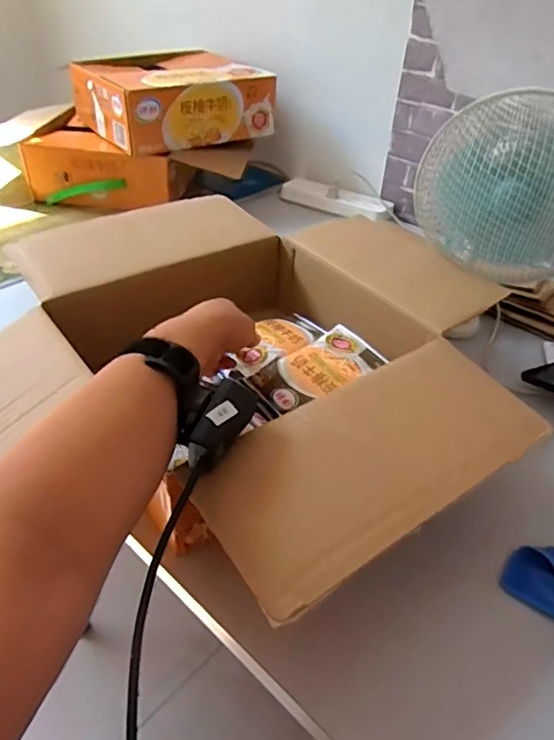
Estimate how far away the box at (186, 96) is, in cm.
109.3
